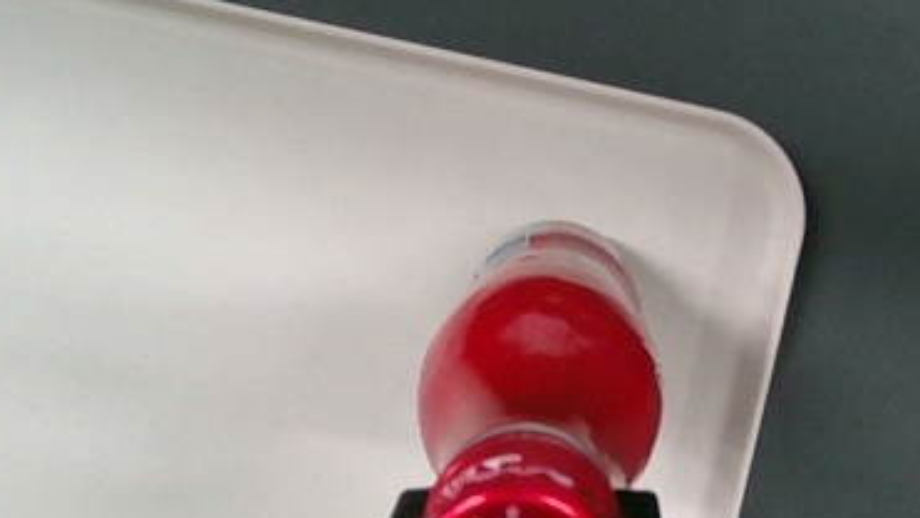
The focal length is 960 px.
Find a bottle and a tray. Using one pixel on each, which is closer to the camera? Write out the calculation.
Bottle: at (541, 375), depth ≈ 16.5 cm
Tray: at (127, 246), depth ≈ 33.3 cm
Compare the depths: 16.5 < 33.3
Answer: bottle
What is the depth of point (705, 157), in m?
0.32
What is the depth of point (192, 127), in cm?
33.3
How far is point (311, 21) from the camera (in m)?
0.33
